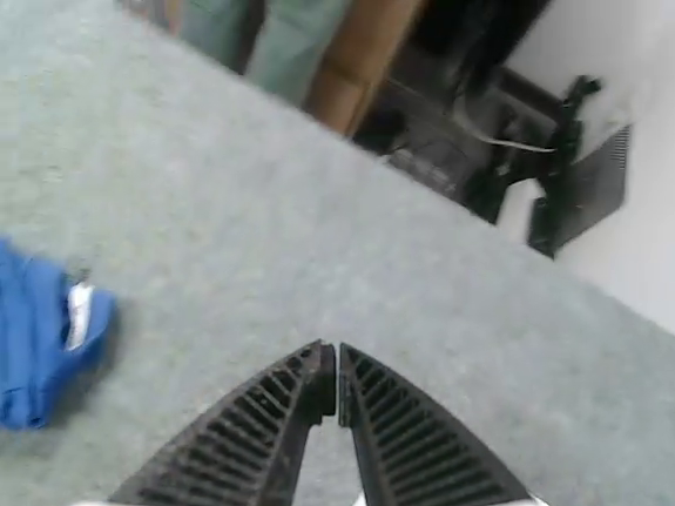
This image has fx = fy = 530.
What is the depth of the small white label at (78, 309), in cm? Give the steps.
True span ≈ 4.6 cm
Edge pixels: (73, 348), (82, 282)
Span in pixels = √((82 - 73)² + (348 - 282)²) = 67 px
Depth = focal length × true span / span in pixels = 530 × 4.6 / 67 = 36.4 cm
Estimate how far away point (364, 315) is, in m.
0.416
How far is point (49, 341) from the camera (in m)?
0.336
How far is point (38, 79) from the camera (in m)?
0.419
